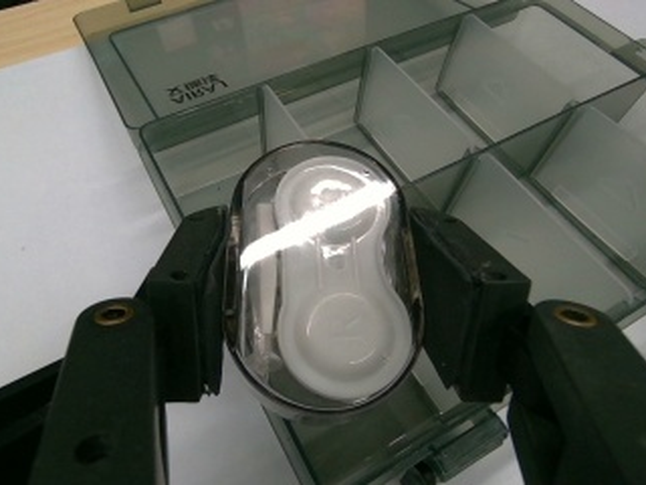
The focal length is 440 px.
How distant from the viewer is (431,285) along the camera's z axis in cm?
9.0

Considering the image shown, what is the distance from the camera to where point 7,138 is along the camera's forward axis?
0.195m

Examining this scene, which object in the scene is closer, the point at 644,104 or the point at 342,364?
the point at 342,364

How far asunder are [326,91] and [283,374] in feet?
0.467

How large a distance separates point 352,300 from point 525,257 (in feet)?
0.306

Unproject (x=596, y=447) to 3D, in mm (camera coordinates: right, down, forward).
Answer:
(31, 23, 52)

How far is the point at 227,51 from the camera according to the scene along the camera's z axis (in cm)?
23.2

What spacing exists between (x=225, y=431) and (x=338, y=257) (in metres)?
0.084

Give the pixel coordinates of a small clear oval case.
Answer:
(326,275)

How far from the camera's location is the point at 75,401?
0.172 ft

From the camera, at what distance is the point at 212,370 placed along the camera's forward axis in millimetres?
82

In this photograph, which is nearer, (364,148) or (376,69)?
(376,69)

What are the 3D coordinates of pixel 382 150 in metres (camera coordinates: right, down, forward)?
(0.026, -0.040, 0.196)

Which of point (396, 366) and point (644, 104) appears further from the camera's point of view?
point (644, 104)

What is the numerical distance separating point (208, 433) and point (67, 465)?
99 millimetres

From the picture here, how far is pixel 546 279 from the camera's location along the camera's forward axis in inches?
5.75

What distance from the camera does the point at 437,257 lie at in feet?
0.289

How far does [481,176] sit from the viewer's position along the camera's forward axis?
153 millimetres
